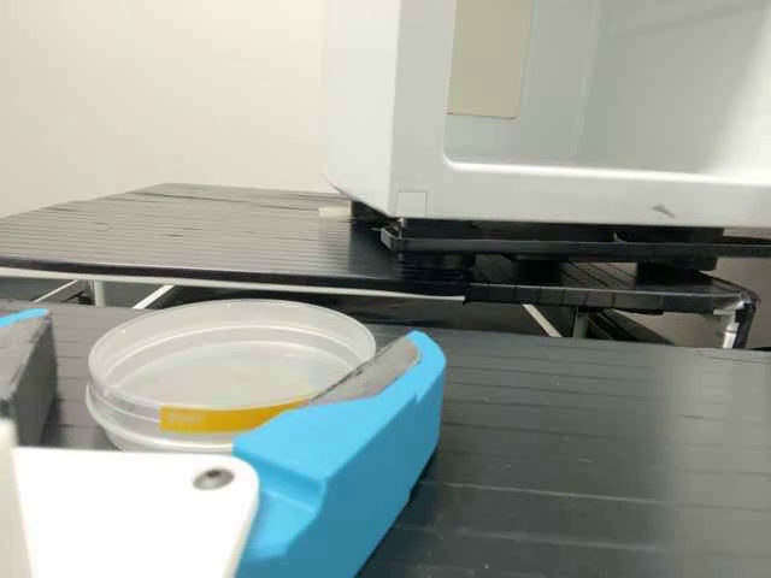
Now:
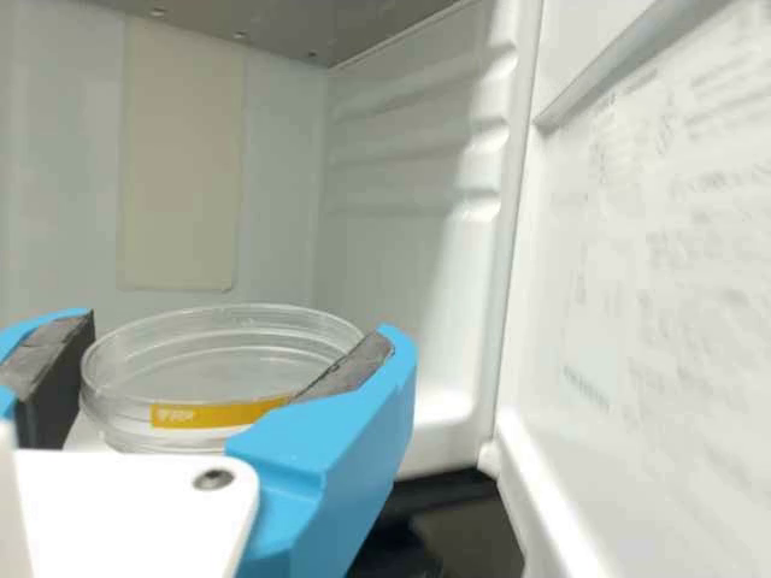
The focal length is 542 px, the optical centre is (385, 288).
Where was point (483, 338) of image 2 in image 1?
out of view
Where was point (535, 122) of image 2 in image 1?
out of view
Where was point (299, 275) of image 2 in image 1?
[593, 34]
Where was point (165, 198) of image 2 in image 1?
out of view
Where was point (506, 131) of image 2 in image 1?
out of view
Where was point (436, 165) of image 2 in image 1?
out of view
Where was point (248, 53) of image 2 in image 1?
out of view
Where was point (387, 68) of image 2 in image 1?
out of view
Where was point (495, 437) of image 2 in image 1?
out of view
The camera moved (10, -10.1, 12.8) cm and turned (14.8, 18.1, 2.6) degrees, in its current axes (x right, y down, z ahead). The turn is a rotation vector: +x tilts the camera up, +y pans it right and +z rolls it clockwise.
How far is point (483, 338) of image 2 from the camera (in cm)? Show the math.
Match in image 1: out of view, so can't triangulate
Depth by eye ≈ 33.6 cm
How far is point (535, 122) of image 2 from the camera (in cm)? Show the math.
Match in image 1: out of view, so can't triangulate
Depth by eye ≈ 31.1 cm
